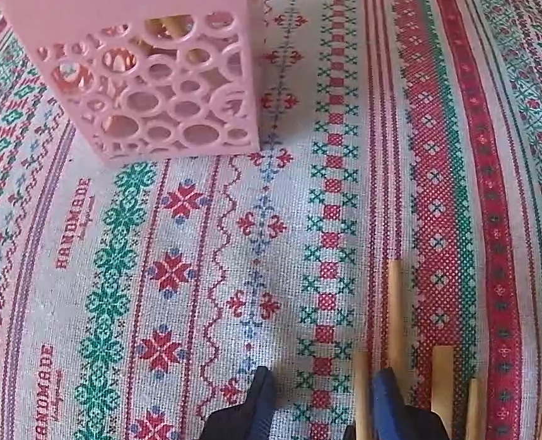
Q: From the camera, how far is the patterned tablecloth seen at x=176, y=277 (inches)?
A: I'd estimate 5.6 inches.
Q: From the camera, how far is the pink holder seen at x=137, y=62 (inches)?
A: I'd estimate 4.3 inches.
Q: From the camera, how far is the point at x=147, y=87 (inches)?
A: I'd estimate 4.8 inches.
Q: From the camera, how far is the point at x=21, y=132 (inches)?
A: I'd estimate 7.0 inches.
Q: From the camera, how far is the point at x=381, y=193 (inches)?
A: I'd estimate 6.0 inches.
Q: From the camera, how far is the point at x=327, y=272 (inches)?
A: I'd estimate 5.5 inches.
